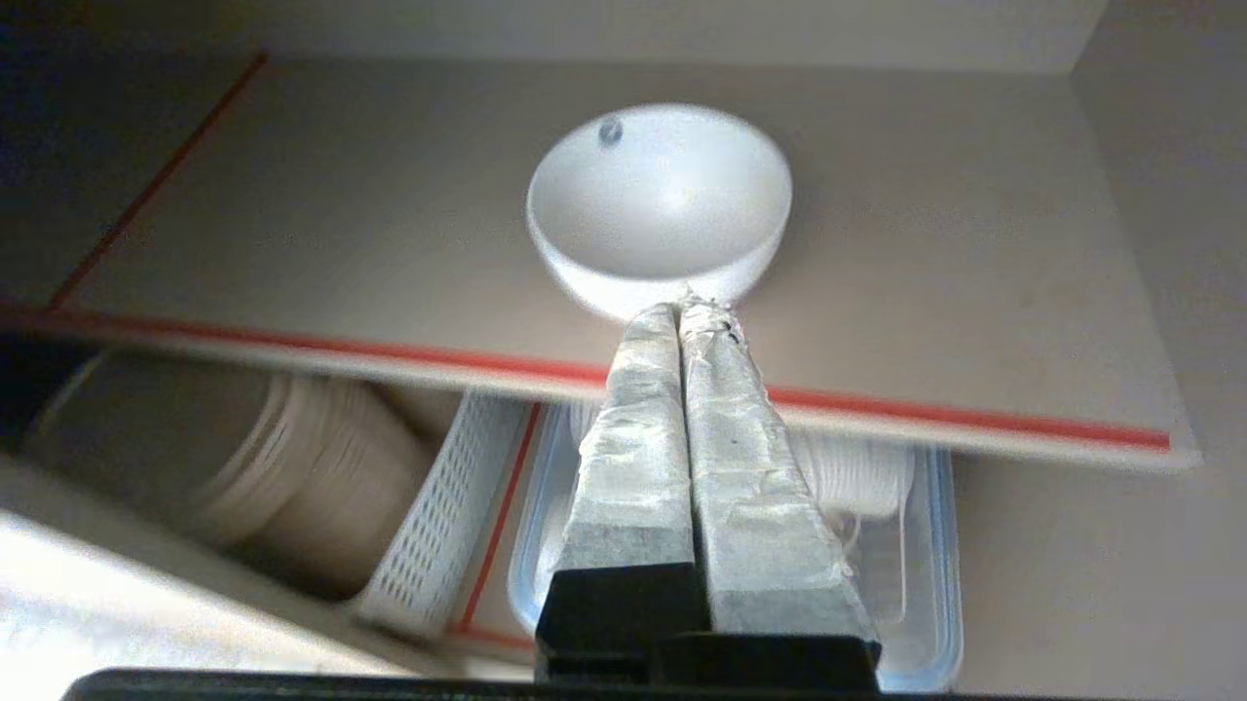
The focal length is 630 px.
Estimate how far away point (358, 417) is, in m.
0.483
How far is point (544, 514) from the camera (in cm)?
47.8
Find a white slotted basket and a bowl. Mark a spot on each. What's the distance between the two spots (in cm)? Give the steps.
White slotted basket: pixel (404, 600), depth ≈ 49.8 cm
Bowl: pixel (660, 186), depth ≈ 34.5 cm
Gap in the image plane ≈ 35.0 cm
Depth gap = 49.8 − 34.5 = 15.3 cm
Straight-line distance = √(gap in the image plane² + depth gap²) = √(35.0² + 15.3²) = 38.2 cm
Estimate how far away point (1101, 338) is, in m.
0.284
